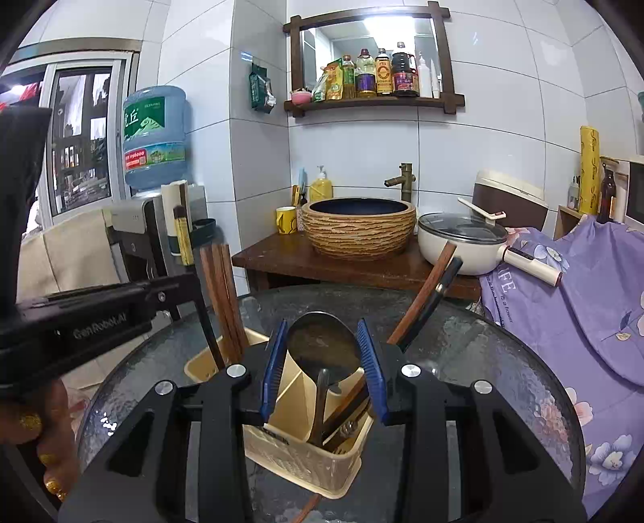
- Pick the nearer of the spot at (159,132) and the spot at (325,201).
- the spot at (159,132)
- Find a bottle shelf. Give the pixel, then the depth in millimetres.
- (374,103), 845mm
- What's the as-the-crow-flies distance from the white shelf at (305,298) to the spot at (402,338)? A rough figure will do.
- not in the image
